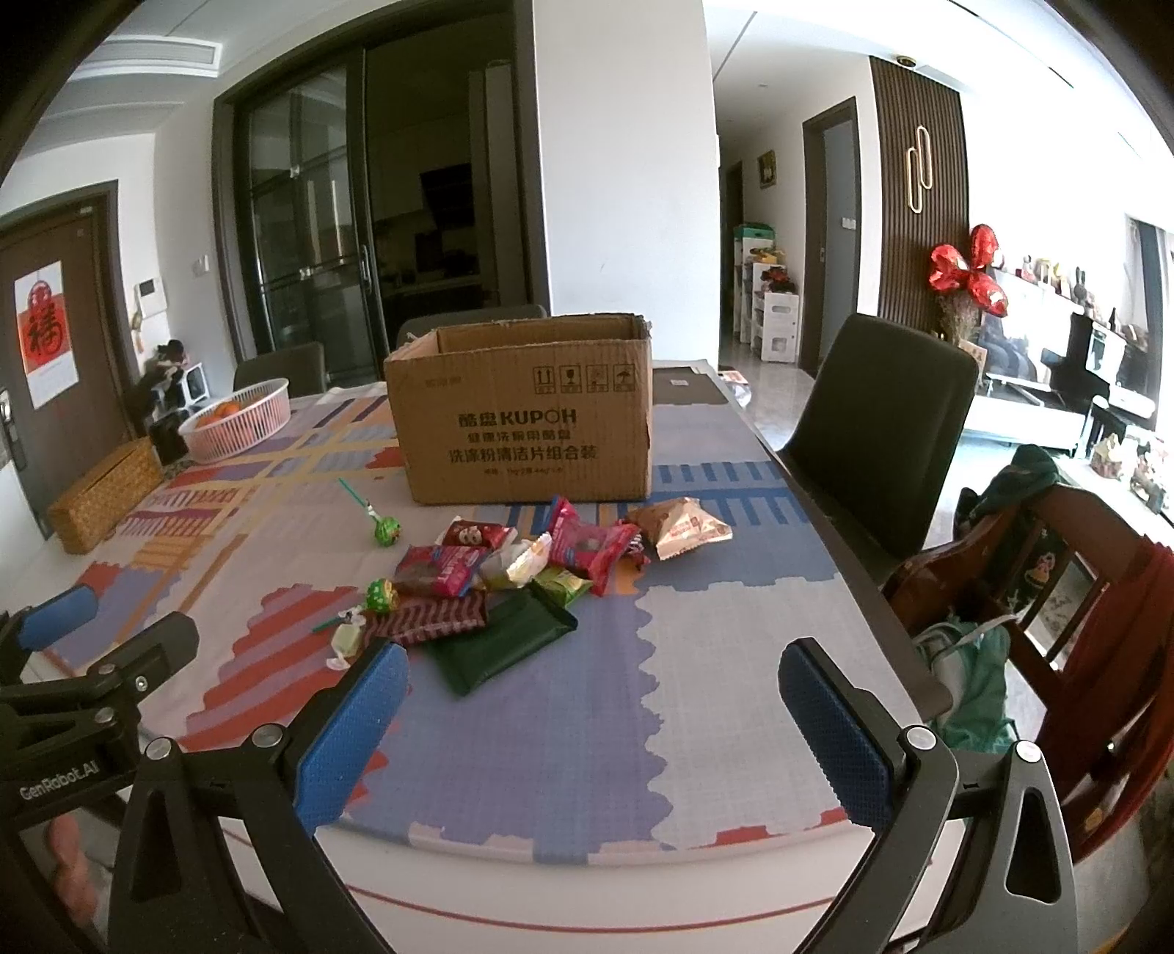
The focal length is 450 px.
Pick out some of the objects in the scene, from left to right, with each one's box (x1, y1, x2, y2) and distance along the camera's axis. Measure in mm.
pink plastic basket: [178, 378, 291, 464]; 640 mm
black chair: [233, 342, 328, 398]; 898 mm
green lollipop: [338, 477, 401, 547]; 367 mm
striped maroon snack packet: [364, 591, 486, 647]; 282 mm
green lollipop: [365, 578, 399, 614]; 295 mm
cardboard box: [384, 314, 652, 504]; 367 mm
red snack packet: [393, 545, 492, 598]; 313 mm
black chair: [395, 304, 547, 348]; 938 mm
dark green snack packet: [428, 583, 577, 696]; 285 mm
red snack packet: [441, 520, 512, 550]; 362 mm
red snack packet: [547, 497, 640, 596]; 317 mm
black chair: [779, 314, 977, 586]; 679 mm

